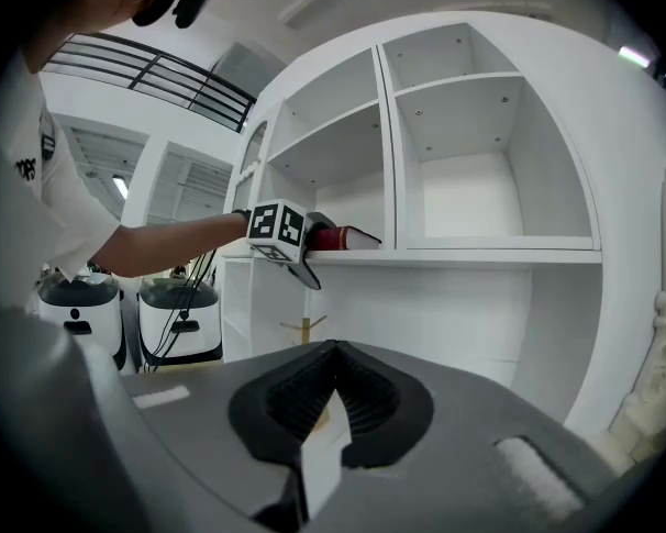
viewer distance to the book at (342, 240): 28 centimeters
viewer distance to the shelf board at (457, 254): 17 centimeters
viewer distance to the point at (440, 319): 37 centimeters
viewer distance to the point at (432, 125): 27 centimeters
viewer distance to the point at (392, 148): 23 centimeters
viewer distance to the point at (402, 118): 25 centimeters
